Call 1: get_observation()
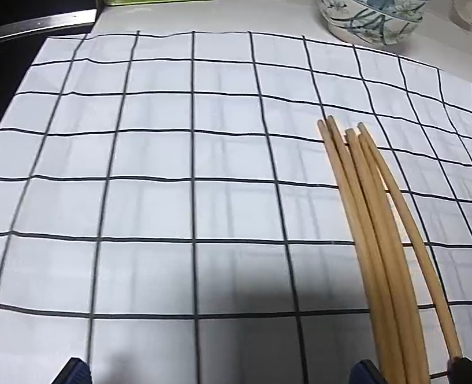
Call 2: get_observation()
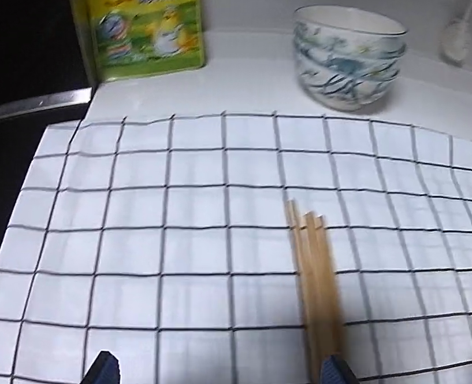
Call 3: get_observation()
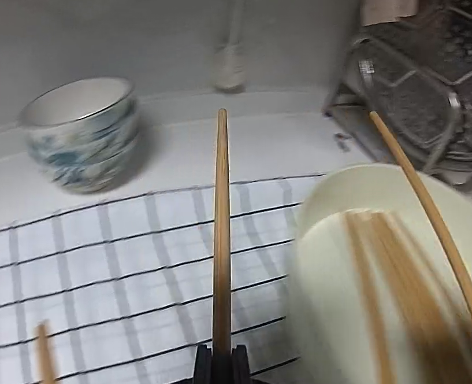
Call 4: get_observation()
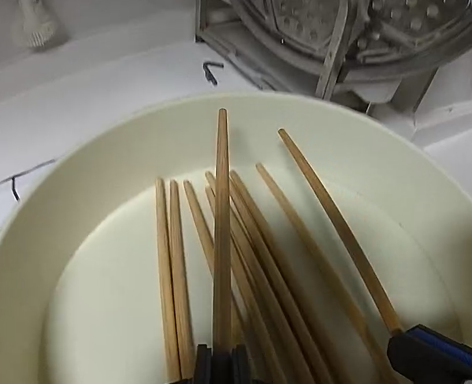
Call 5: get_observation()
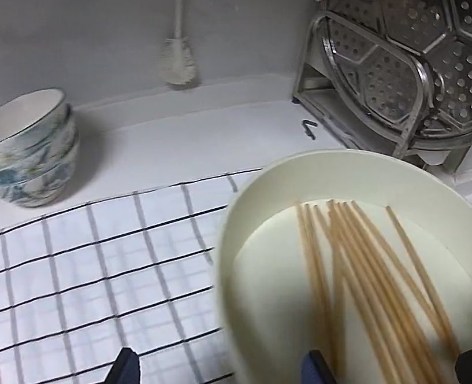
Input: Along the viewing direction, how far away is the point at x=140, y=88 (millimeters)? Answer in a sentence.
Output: The point at x=140, y=88 sits about 452 mm away.
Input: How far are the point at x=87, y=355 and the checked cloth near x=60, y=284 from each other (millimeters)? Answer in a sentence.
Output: That's roughly 75 mm.
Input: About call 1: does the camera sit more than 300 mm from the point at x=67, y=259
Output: No
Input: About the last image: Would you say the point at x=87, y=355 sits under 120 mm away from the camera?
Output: No
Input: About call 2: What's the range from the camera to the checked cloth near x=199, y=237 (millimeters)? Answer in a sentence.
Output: The depth is 255 mm.
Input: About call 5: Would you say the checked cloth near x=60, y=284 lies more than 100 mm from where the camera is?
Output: Yes
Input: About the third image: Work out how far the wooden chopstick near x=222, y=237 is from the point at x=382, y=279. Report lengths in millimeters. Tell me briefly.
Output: About 231 mm apart.
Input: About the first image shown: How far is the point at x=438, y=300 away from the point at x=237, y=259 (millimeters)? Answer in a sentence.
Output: It's about 117 mm.
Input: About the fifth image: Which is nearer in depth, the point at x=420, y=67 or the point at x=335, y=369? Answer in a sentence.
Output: The point at x=335, y=369 is nearer.
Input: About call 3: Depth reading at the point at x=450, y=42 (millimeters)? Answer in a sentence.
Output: Its depth is about 364 mm.
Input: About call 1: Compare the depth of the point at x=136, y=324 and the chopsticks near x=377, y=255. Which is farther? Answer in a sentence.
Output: It would be the chopsticks near x=377, y=255.
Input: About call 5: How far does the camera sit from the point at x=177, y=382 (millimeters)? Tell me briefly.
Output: About 235 mm from the camera.
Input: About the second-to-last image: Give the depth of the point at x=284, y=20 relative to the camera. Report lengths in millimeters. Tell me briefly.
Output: Around 298 mm.
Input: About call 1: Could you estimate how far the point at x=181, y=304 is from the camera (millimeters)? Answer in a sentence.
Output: I'd say 152 mm.
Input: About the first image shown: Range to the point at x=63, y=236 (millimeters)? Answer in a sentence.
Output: It's 161 mm away.
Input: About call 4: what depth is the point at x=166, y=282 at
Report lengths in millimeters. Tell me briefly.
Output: Around 191 mm.
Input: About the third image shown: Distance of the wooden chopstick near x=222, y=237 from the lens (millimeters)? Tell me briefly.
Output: 150 mm or so.
